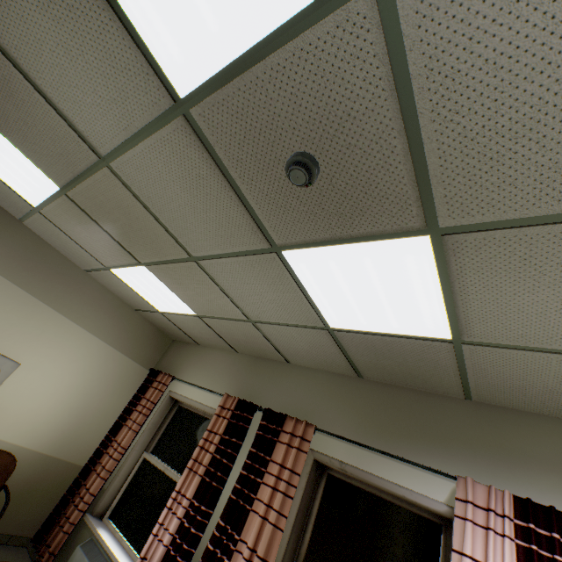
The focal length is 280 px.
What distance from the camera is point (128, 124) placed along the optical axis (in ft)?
5.49

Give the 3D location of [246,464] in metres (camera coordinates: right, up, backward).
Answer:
(-0.37, -1.94, -2.97)

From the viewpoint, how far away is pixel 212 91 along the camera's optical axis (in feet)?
4.32

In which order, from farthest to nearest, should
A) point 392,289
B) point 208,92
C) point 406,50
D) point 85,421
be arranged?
1. point 85,421
2. point 392,289
3. point 208,92
4. point 406,50

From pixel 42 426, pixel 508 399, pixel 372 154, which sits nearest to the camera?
pixel 372 154

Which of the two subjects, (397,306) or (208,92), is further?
(397,306)

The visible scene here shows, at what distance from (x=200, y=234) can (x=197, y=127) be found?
89cm

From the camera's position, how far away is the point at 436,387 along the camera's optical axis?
2.60 m

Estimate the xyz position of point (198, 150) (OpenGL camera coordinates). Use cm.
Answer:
(-47, 75, -161)

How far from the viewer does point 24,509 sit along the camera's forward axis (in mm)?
3826

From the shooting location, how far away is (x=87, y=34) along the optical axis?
4.40ft

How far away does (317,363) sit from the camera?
3.35m

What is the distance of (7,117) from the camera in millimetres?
2121

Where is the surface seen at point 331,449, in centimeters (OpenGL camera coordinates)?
(51, -169, -283)

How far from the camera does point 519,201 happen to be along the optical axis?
1126 millimetres

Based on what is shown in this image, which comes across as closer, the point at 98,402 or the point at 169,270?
the point at 169,270

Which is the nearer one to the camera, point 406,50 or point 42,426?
point 406,50

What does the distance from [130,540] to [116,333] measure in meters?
2.81

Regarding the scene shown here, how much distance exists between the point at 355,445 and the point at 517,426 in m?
1.35

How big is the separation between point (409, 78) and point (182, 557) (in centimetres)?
396

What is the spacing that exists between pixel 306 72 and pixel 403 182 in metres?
0.61

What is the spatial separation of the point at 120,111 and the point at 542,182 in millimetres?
2072

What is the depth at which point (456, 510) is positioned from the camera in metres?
2.02
